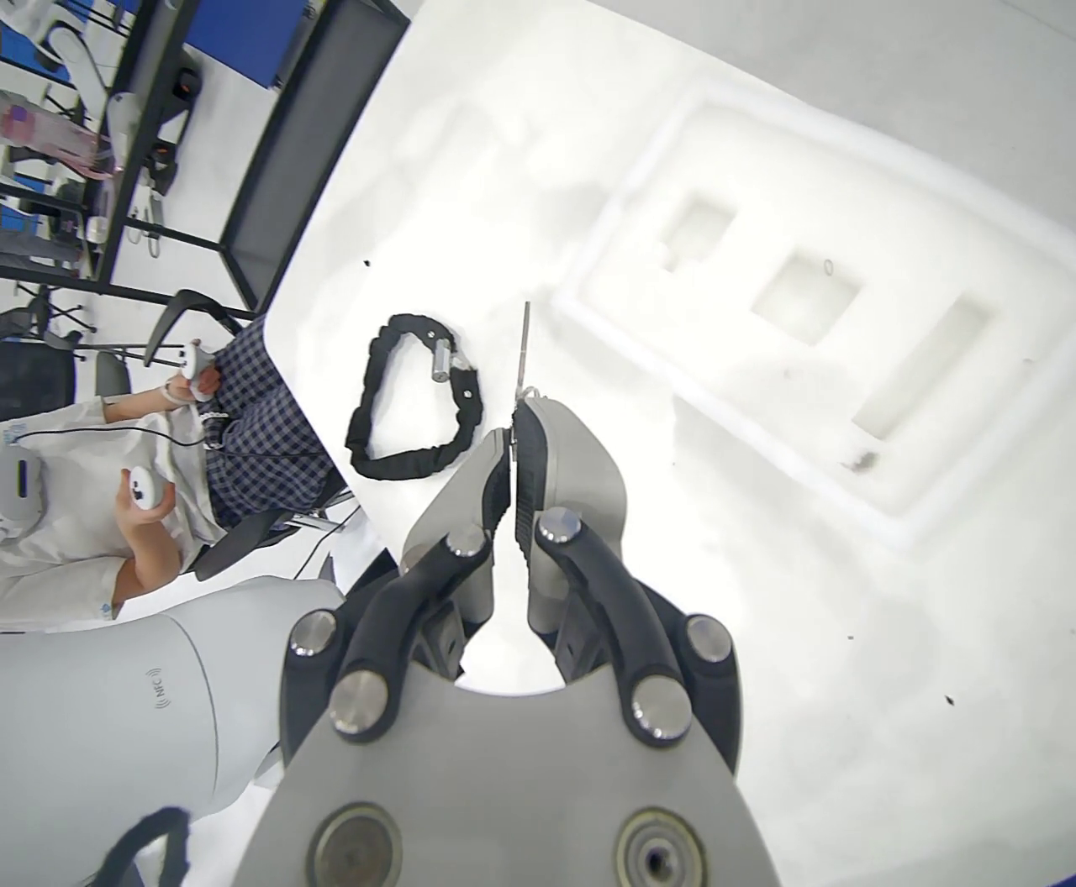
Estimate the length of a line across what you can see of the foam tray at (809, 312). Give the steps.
True size ≈ 21.4 cm
Edges: (738, 437), (930, 157)
Size in pixels = √((930 - 738)² + (437 - 157)²) = 340 px
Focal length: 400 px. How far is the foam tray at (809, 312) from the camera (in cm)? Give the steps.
Distance = focal length × true size / size in pixels = 400 × 21.4 / 340 = 25.2 cm
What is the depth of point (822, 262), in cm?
25.9
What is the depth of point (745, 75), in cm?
29.0
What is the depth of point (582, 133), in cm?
37.4
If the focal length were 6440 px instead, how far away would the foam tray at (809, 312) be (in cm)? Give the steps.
Distance = focal length × true size / size in pixels = 6440 × 21.4 / 340 = 405.3 cm
